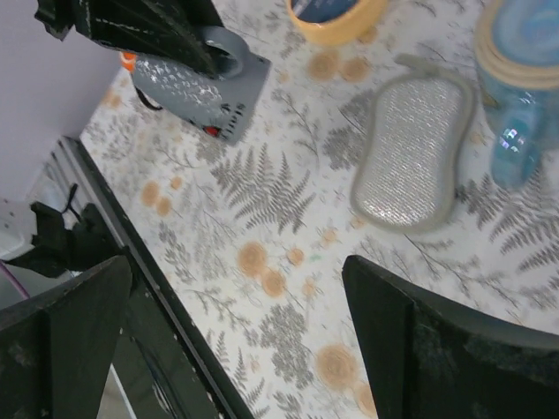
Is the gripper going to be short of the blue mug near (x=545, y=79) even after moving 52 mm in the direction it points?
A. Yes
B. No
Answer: A
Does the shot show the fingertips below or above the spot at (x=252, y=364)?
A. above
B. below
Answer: A
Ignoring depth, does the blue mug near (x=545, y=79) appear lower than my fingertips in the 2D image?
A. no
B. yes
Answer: A
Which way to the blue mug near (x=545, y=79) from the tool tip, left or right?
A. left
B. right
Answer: B
